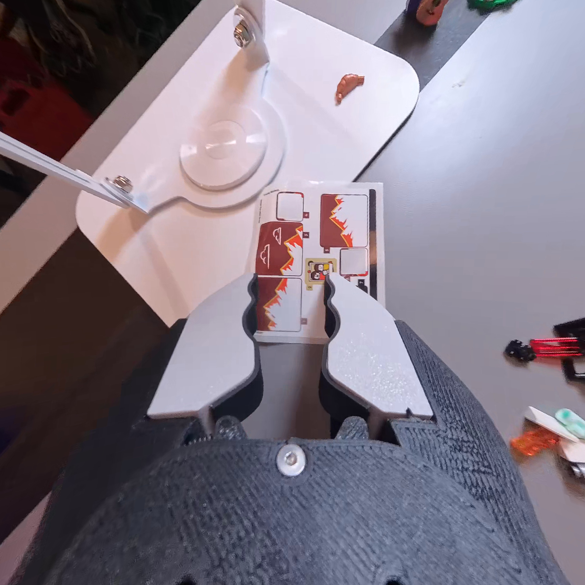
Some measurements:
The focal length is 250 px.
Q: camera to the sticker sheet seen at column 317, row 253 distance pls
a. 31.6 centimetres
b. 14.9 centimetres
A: b
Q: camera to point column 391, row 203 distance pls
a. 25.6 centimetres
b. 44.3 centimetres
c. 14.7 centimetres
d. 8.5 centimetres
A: c
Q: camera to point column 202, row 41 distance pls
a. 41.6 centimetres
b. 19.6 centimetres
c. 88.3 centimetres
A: b
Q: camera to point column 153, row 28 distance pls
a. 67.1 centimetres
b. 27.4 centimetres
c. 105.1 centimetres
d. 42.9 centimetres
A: c
